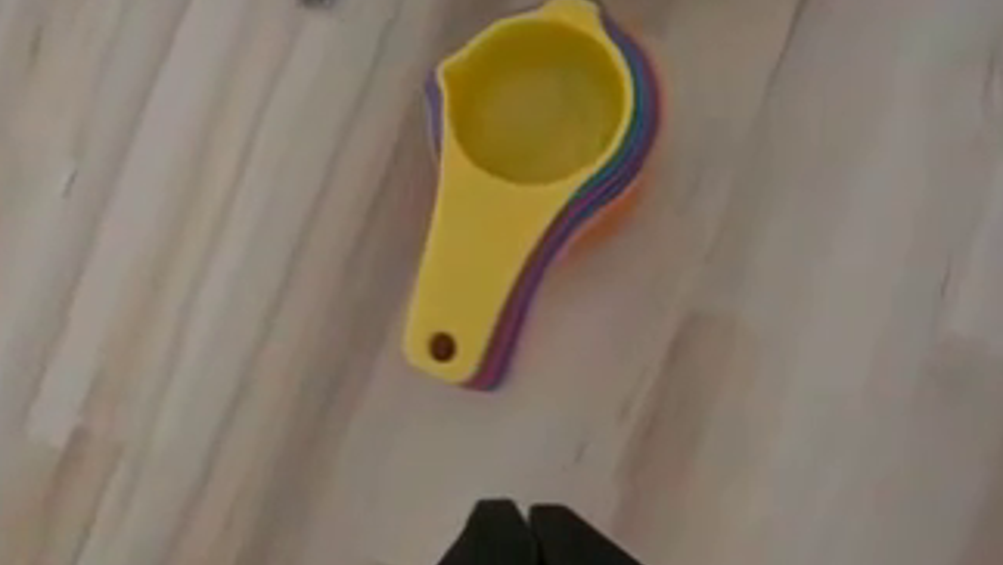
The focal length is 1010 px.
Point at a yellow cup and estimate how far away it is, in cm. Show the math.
Location: (544, 94)
Endpoints: (410, 309), (611, 22)
Span in the image = √((611 − 410)² + (309 − 22)²) = 350 px
Real span ≈ 12.2 cm
Depth = focal length × real span ÷ span in the image = 1010 × 12.2 ÷ 350 = 35.2 cm
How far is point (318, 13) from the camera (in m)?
0.44
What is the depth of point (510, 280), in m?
0.35
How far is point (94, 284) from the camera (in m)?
0.45
